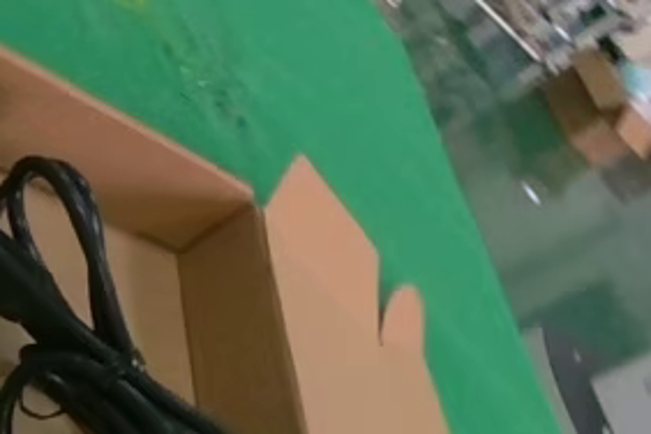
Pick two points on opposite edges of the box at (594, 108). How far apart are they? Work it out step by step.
Physical size ≈ 59.3 cm
Edge pixels: (569, 70), (625, 154)
Size in the image = √((625 − 569)² + (154 − 70)²) = 101 px
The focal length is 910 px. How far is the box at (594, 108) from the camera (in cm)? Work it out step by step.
Distance from the camera = focal length × physical size / size in the image = 910 × 59.3 / 101 = 534.3 cm
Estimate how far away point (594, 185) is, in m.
4.964
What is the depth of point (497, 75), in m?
4.796
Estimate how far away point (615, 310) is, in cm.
391.1
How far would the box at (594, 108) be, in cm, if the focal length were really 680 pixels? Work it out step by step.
Distance from the camera = focal length × physical size / size in the image = 680 × 59.3 / 101 = 399.2 cm
